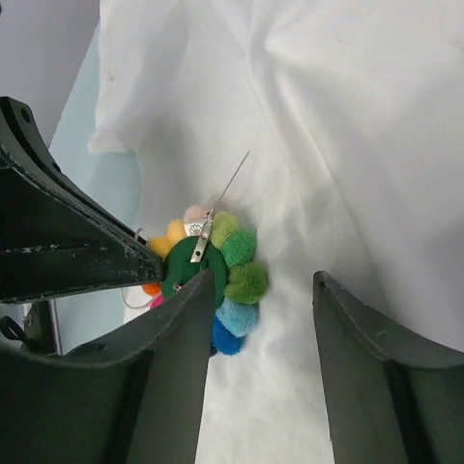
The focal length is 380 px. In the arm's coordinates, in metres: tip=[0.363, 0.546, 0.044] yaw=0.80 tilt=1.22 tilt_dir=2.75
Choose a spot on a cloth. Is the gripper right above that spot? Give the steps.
Cloth: pixel (402, 125)
Spot straight below the gripper: (290, 278)
Offset right in the image ≈ 0.054 m
Offset up in the image ≈ 0.050 m
Image right, in the arm's axes = (cos(yaw), sin(yaw)) = (cos(0.80), sin(0.80)) = (0.697, 0.717)
Image up, in the arm's axes = (-sin(yaw), cos(yaw)) = (-0.717, 0.697)
Move = offset right · image right + offset up · image up = 0.054 · (0.697, 0.717) + 0.050 · (-0.717, 0.697) = (0.002, 0.074) m
Goal = tip + move = (0.363, 0.546) + (0.002, 0.074) = (0.365, 0.620) m
Distance to move = √(0.002² + 0.074²) = 0.074 m
Lined up (within 0.02 m)? 0.074 ≥ 0.02, so no
